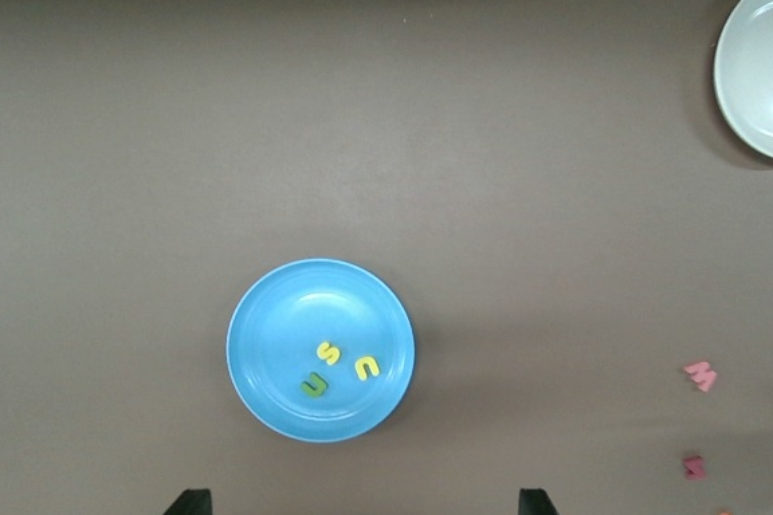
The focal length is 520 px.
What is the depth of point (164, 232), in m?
0.556
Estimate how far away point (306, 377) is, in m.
0.570
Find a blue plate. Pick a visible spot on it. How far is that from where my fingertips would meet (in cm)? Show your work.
Where the fingertips would meet: at (367, 500), depth ≈ 16.4 cm
Blue plate: at (310, 394), depth ≈ 57.0 cm
Forward = object depth - fingertip depth = 57.0 - 16.4 = 40.6 cm
Right of the fingertips ≈ -8.8 cm
Down from the fingertips ≈ 3.8 cm
Distance = √(forward² + right² + down²) = √(40.6² + (-8.8)² + 3.8²) = 41.7 cm
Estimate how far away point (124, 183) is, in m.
0.550
